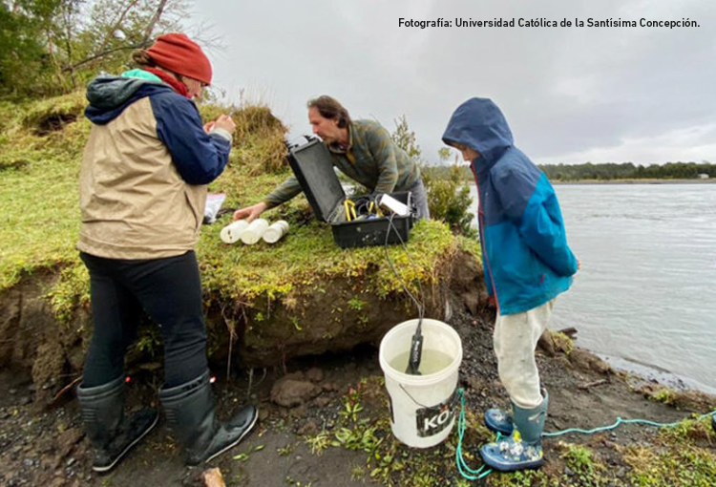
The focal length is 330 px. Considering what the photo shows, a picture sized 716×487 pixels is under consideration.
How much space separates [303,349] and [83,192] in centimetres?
162

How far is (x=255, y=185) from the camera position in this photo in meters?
5.33

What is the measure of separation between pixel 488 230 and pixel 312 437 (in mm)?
1617

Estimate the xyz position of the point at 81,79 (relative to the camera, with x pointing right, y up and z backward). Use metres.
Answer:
(-7.17, 4.25, -8.54)

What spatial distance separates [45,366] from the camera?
2.27 metres

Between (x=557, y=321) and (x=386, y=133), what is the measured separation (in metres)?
4.35

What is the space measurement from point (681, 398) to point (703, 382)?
66.1 inches

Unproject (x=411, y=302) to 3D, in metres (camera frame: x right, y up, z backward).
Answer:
(0.37, -0.40, -2.25)

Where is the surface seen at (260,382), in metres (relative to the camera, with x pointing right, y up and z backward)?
(-0.73, -1.03, -2.45)

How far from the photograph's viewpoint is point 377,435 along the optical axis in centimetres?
198

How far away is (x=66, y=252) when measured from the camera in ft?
8.25

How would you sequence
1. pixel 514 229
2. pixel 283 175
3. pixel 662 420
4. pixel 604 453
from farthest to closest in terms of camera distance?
pixel 283 175 > pixel 662 420 > pixel 604 453 > pixel 514 229

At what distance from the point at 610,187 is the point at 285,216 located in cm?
3063

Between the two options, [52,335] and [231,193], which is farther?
[231,193]

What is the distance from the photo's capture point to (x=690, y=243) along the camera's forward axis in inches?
340

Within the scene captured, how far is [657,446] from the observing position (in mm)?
2055

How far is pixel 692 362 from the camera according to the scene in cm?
409

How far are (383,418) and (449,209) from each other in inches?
207

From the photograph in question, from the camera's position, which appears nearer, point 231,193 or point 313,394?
point 313,394

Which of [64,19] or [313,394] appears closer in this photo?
[313,394]

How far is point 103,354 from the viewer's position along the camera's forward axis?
1740mm

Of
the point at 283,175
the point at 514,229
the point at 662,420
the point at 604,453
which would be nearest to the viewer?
the point at 514,229

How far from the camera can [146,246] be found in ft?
5.05
